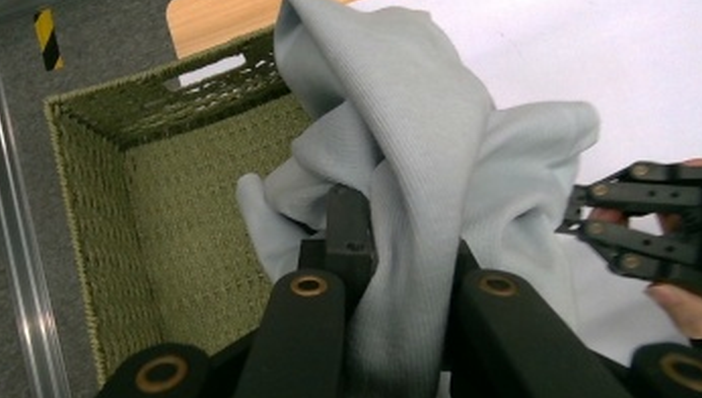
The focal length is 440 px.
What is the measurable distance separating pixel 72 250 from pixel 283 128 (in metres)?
0.950

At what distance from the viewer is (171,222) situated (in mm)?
451

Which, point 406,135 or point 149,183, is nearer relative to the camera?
point 406,135

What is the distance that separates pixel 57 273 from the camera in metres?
1.112

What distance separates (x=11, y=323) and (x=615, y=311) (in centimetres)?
133.2

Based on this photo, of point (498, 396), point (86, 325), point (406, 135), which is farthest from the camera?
point (86, 325)

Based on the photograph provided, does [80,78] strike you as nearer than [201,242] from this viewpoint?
No

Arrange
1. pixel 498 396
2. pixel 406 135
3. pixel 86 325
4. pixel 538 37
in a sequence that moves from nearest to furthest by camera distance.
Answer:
pixel 498 396 → pixel 406 135 → pixel 538 37 → pixel 86 325

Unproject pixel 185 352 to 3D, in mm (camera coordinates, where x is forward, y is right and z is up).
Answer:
(61, -23, -21)

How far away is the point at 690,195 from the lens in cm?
23.9

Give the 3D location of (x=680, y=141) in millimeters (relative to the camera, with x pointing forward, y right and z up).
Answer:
(460, 336, 59)

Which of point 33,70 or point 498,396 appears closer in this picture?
point 498,396

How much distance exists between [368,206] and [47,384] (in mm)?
1316

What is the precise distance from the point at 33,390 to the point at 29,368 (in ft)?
0.181

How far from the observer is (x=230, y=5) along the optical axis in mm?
512

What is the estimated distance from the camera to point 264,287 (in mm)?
439

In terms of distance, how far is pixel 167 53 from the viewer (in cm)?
118.6

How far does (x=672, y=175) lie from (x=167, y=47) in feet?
4.047

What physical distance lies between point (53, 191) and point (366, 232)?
1319mm

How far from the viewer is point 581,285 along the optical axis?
1.436 feet

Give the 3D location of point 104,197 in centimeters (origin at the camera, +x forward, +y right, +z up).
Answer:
(40.1, -23.1, 0.1)

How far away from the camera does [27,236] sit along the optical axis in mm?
1111

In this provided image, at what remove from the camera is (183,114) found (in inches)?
17.44
